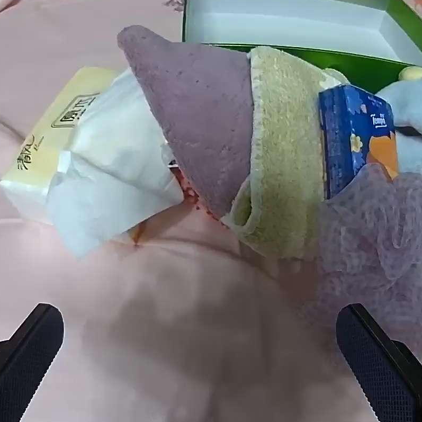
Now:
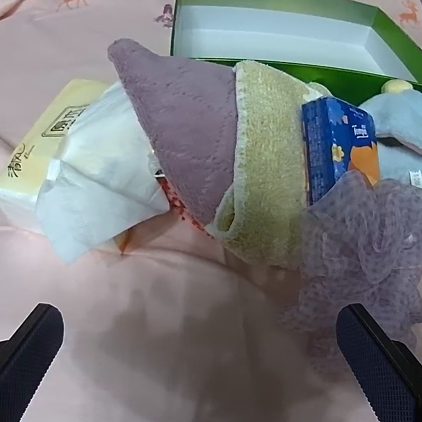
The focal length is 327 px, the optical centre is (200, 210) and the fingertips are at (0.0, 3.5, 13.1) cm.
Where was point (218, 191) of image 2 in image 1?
[234, 183]
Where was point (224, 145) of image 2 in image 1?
[240, 135]
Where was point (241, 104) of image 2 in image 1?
[257, 92]
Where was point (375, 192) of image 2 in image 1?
[395, 187]
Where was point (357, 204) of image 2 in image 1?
[377, 198]
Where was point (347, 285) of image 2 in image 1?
[364, 281]
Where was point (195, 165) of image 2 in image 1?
[210, 156]
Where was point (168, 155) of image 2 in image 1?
[181, 146]
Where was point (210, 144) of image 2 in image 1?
[225, 134]
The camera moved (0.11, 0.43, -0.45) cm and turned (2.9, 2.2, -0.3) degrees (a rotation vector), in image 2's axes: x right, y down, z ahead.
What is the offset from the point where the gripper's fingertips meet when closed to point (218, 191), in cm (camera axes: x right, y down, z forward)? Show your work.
In image 1: (234, 183)
Lens distortion: small
Corrected for the turn = (234, 183) rotated by (-2.9, -2.2, 0.3) degrees = (221, 200)
Disparity in y = 200 − 191 = 9 px, too small to triangulate
Estimated depth ≈ 15.7 cm
Right of the camera = (x − centre x) × depth / focal length = (218 − 200) × 15.7 / 327 = 0.9 cm
Down from the camera = (y − centre y) × depth / focal length = (191 − 210) × 15.7 / 327 = -0.9 cm
Offset = (right, down, depth) − fingertips = (0.9, -0.9, 15.7) − (0.0, 3.5, 13.1) = (0.9, -4.4, 2.6) cm
Would closing now pinch that exact spot? no
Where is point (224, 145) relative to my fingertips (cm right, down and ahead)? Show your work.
In image 1: (240, 135)
Lens distortion: small
Corrected for the turn = (240, 135) rotated by (-2.9, -2.2, 0.3) degrees = (227, 153)
Disparity in y = 153 − 145 = 8 px, too small to triangulate
Estimated depth ≈ 15.8 cm
Right of the camera = (x − centre x) × depth / focal length = (224 − 200) × 15.8 / 327 = 1.2 cm
Down from the camera = (y − centre y) × depth / focal length = (145 − 210) × 15.8 / 327 = -3.1 cm
Offset = (right, down, depth) − fingertips = (1.2, -3.1, 15.8) − (0.0, 3.5, 13.1) = (1.2, -6.6, 2.7) cm
Would closing now pinch that exact spot? no
